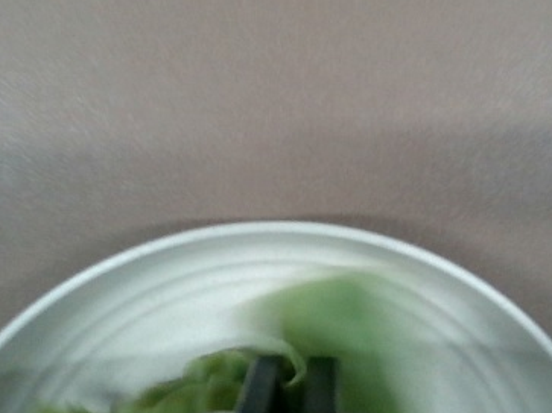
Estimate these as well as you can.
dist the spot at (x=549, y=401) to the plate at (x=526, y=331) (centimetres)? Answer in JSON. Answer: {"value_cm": 2.4}
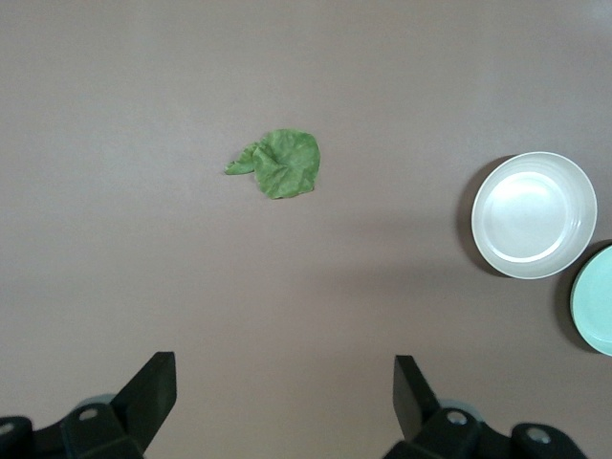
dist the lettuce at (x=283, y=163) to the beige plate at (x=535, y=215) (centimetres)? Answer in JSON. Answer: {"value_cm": 40.6}
